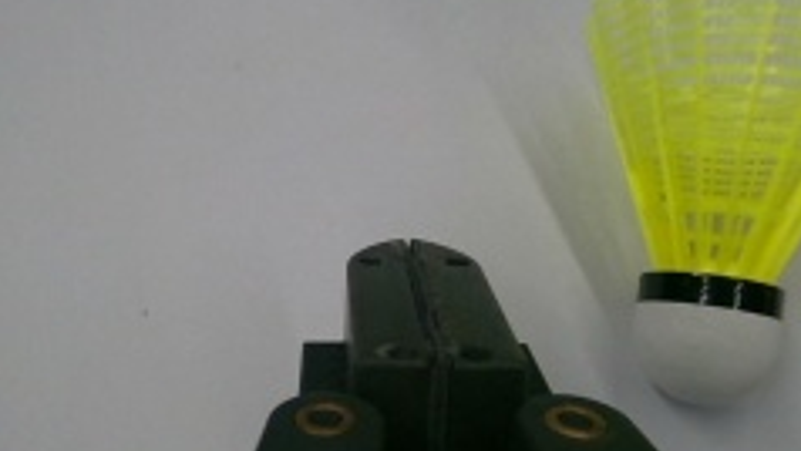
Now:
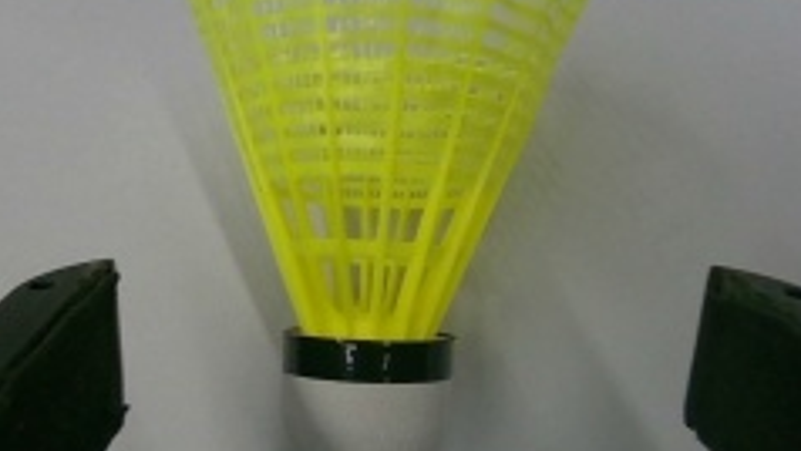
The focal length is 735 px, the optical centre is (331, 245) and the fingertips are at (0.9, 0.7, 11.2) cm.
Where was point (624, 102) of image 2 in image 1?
out of view
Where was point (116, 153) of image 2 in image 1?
[448, 129]
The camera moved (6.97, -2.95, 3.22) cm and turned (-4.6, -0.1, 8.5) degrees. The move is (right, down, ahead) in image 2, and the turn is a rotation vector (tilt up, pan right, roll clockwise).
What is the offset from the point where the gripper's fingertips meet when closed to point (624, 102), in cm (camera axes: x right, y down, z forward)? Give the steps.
Match in image 1: out of view, so can't triangulate
Estimated depth ≈ 13.9 cm
Right of the camera = (x − centre x) × depth ÷ focal length = (624 − 331) × 13.9 ÷ 735 = 5.5 cm
Down from the camera = (y − centre y) × depth ÷ focal length = (102 − 245) × 13.9 ÷ 735 = -2.7 cm
Offset = (right, down, depth) − fingertips = (5.5, -2.7, 13.9) − (0.9, 0.7, 11.2) = (4.6, -3.4, 2.7) cm
Would closing now pinch that exact spot? no
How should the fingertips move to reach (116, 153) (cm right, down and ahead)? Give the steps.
Match in image 1: (448, 129)
Lens distortion: small
Corrected for the turn = (448, 129) rotated by (4.6, 0.1, -8.5) degrees = (428, 51)
Shift in x = 428 − 116 = 312 px
Pixels from centre = 428 − 331 = 97 px
Depth = (focal length × move right − pixels from centre × move ahead) ÷ shift = (735 × 6.97 − 97 × 3.22) ÷ 312 = (5122.95 − 312.34) ÷ 312 = 4810.61 ÷ 312 = 15.4 cm
Right of the camera = (x − centre x) × depth ÷ focal length = (116 − 331) × 15.4 ÷ 735 = -4.5 cm
Down from the camera = (y − centre y) × depth ÷ focal length = (153 − 245) × 15.4 ÷ 735 = -1.9 cm
Offset = (right, down, depth) − fingertips = (-4.5, -1.9, 15.4) − (0.9, 0.7, 11.2) = (-5.4, -2.6, 4.2) cm
Would closing now pinch that exact spot? no
